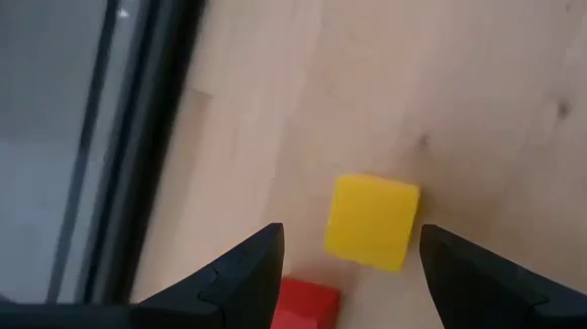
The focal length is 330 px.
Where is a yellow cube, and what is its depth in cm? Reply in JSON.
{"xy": [374, 222], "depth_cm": 11.1}
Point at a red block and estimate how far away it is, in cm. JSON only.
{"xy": [300, 322], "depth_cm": 12.5}
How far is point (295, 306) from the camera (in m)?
0.131
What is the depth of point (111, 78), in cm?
16.2
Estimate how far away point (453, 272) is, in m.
0.087
